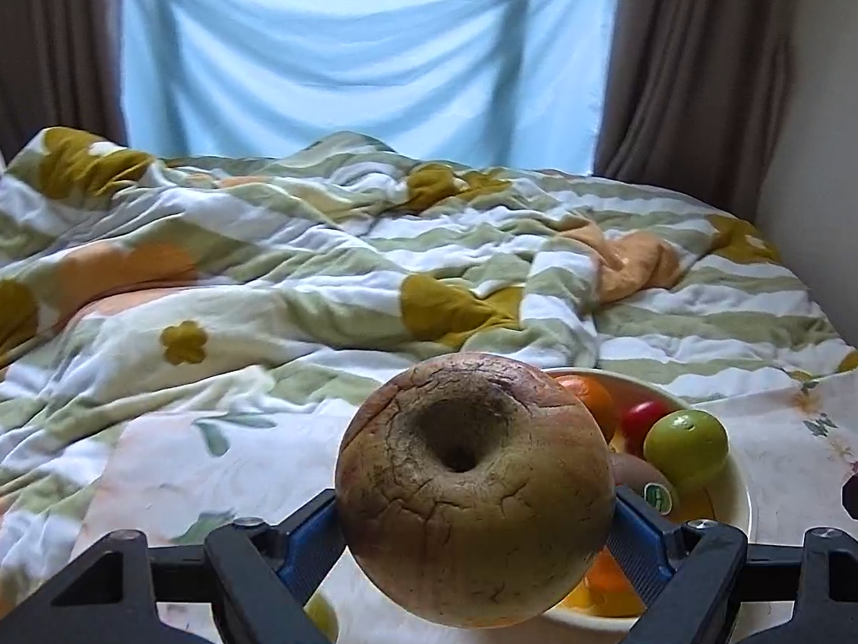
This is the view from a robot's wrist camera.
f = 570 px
Q: Would the big brownish apple go between two walls 3 centimeters apart? Answer yes or no.
A: no
